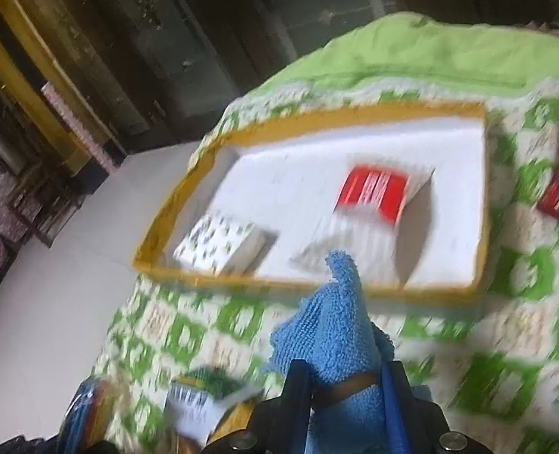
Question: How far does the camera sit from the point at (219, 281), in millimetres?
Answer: 247 millimetres

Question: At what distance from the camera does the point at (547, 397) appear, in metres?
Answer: 0.132 metres

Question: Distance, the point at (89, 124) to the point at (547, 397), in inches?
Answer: 114.0 inches

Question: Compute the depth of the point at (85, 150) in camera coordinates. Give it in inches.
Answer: 96.1 inches

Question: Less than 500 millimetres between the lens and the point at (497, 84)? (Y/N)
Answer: Y

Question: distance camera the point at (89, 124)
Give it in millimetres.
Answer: 2401 millimetres

